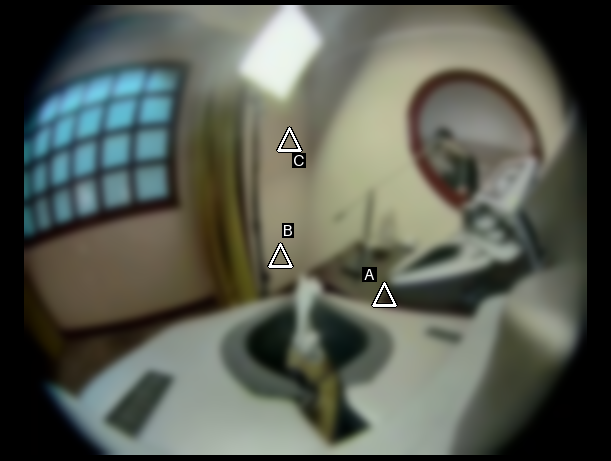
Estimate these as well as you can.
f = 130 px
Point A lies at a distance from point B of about ninety centimetres.
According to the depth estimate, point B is one hundred twelve centimetres from the camera.
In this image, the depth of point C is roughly ninety-one centimetres.
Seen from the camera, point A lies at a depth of thirty-three centimetres.
